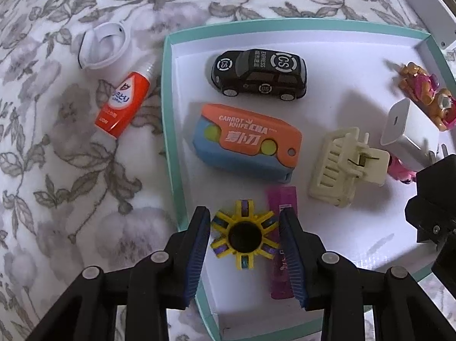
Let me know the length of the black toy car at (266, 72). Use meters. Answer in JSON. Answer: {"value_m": 0.07}
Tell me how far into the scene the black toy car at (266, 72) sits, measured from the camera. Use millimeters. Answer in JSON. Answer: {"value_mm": 155}
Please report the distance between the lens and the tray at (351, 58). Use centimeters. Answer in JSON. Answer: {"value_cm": 20}
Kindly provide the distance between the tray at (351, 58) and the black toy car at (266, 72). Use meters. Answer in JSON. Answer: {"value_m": 0.10}
